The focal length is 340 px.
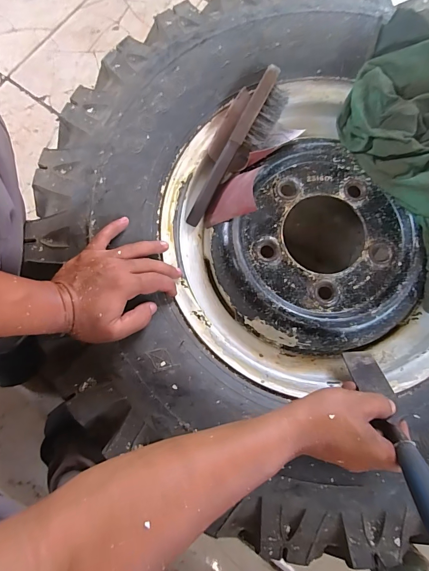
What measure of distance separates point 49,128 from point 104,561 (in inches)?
28.43

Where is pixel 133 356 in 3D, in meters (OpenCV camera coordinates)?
(-0.092, 0.081, 0.381)

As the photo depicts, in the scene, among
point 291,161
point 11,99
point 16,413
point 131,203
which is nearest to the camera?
point 131,203

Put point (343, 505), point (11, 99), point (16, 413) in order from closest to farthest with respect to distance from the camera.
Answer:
point (343, 505) < point (16, 413) < point (11, 99)

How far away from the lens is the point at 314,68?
479 millimetres

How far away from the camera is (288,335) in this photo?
44.1 cm

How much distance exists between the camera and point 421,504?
25.9 cm

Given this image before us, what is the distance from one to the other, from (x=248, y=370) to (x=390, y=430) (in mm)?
162

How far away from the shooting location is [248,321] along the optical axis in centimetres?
46.0

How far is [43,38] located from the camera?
719 mm

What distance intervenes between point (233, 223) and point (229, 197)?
3.4 cm

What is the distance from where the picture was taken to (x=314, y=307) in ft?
1.480

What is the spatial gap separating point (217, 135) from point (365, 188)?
0.734 ft

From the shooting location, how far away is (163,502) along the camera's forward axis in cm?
23.7

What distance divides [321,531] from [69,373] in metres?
0.333

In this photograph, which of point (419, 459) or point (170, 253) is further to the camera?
point (170, 253)

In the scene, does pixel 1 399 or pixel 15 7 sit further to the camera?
pixel 15 7

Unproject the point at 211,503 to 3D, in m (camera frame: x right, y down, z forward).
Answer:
(-0.002, 0.168, 0.253)

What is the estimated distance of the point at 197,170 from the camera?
490 millimetres

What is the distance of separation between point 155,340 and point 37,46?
0.719 meters

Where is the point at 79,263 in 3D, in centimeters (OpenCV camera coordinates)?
(-15.1, -2.4, 37.7)

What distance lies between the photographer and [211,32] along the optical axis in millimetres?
461

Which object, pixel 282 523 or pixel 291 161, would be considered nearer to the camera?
pixel 282 523
